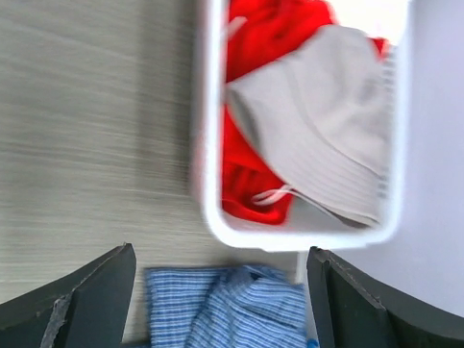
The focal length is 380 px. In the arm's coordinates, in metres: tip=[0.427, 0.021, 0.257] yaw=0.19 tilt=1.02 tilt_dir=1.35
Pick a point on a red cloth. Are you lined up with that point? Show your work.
Red cloth: at (283, 18)
Going straight down, the gripper lands at: (87, 234)
Gap right in the picture ~ 0.140 m
Gap up in the picture ~ 0.194 m
Picture right, in the arm's axes = (cos(yaw), sin(yaw)) = (cos(0.19), sin(0.19)) = (0.982, 0.189)
Picture up, in the arm's axes = (-sin(yaw), cos(yaw)) = (-0.189, 0.982)
Move = gap right * picture right + gap up * picture up = 0.140 * (0.982, 0.189) + 0.194 * (-0.189, 0.982) = (0.101, 0.217) m
Target = tip + move = (0.427, 0.021) + (0.101, 0.217) = (0.528, 0.238) m
Distance to move = sqrt(0.101**2 + 0.217**2) = 0.239 m
Lined up (within 0.02 m)? 0.239 >= 0.02, so no
